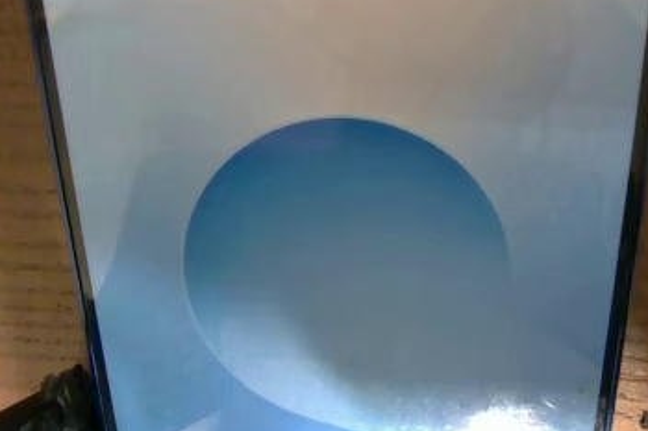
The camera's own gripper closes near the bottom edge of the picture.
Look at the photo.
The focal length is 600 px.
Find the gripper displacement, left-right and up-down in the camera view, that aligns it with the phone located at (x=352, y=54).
left: 0.3cm, then up: 5.7cm
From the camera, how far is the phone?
7.0cm
